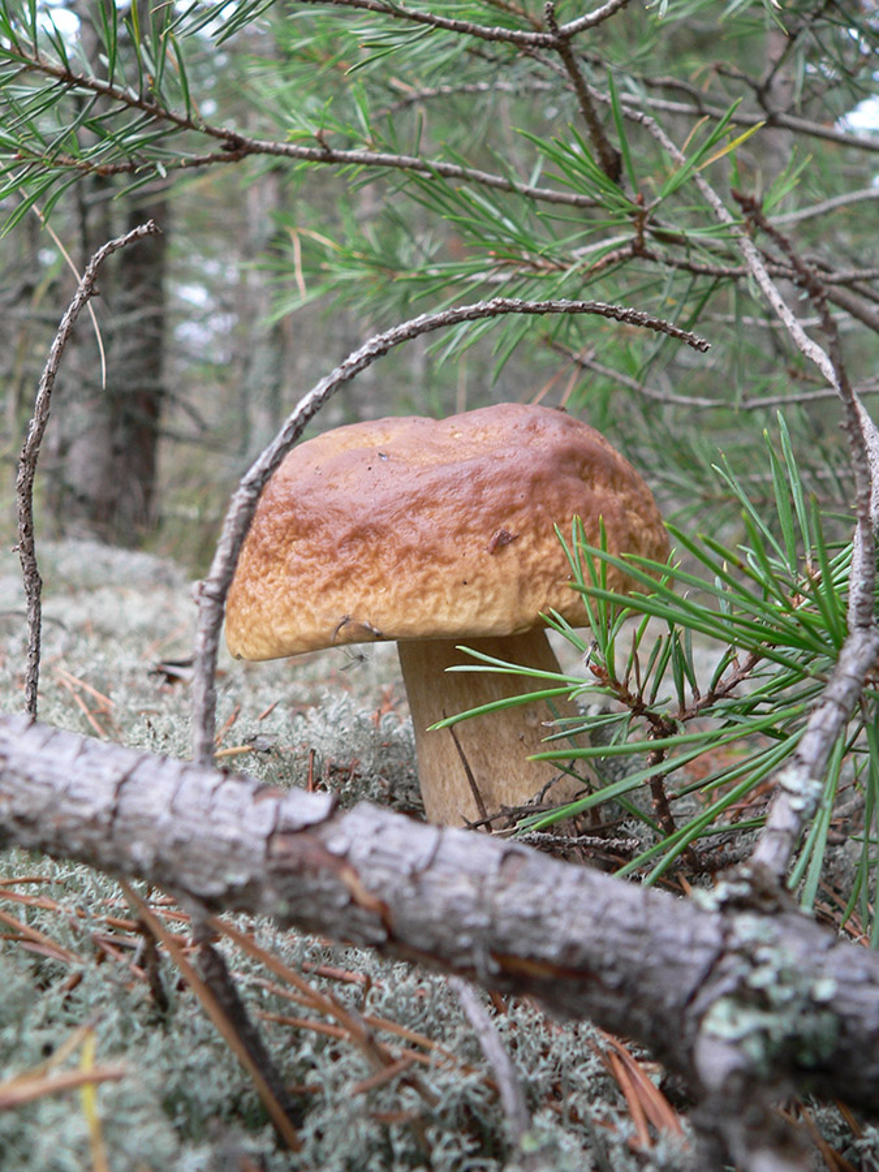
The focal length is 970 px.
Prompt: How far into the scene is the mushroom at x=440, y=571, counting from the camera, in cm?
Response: 24.0

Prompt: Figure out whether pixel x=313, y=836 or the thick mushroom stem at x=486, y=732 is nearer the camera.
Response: pixel x=313, y=836

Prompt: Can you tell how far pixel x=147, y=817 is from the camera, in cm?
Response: 16.4

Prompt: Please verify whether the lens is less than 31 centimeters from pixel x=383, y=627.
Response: yes

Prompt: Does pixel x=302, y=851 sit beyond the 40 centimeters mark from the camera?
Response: no

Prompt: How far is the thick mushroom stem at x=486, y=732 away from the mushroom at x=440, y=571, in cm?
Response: 7.0

